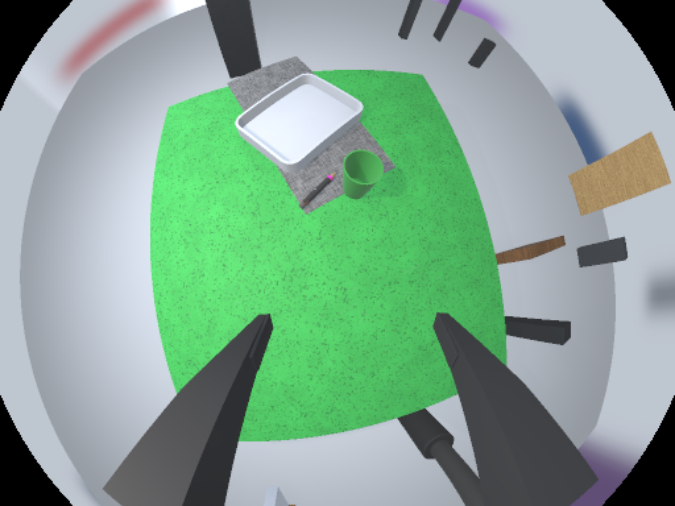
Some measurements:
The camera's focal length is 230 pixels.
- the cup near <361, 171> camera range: 44 centimetres.
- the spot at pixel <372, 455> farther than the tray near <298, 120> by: 63 centimetres.
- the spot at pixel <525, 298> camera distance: 138 centimetres.
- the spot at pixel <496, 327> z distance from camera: 45 centimetres.
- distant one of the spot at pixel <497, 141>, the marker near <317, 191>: The spot at pixel <497, 141>.
